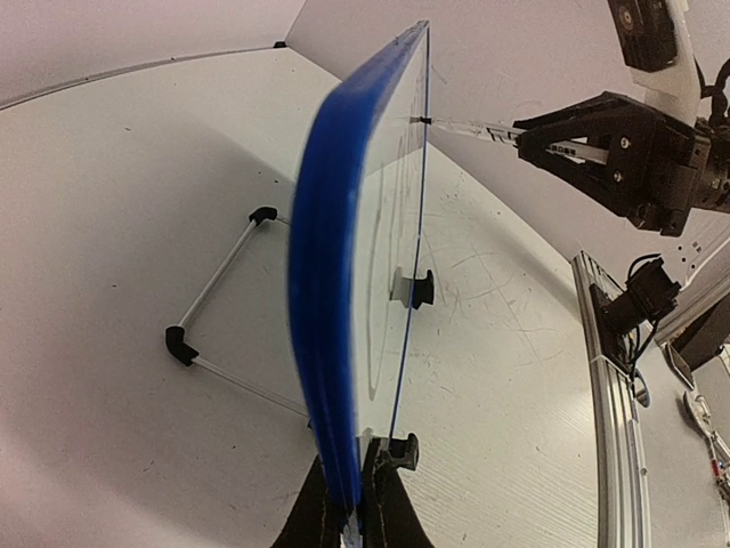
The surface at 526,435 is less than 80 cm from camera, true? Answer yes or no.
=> Yes.
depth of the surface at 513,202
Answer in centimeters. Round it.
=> 70
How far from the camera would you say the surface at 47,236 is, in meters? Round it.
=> 0.21
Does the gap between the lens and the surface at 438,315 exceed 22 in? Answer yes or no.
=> No.
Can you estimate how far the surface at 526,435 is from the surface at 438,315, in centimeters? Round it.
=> 15
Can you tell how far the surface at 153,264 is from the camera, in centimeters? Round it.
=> 24
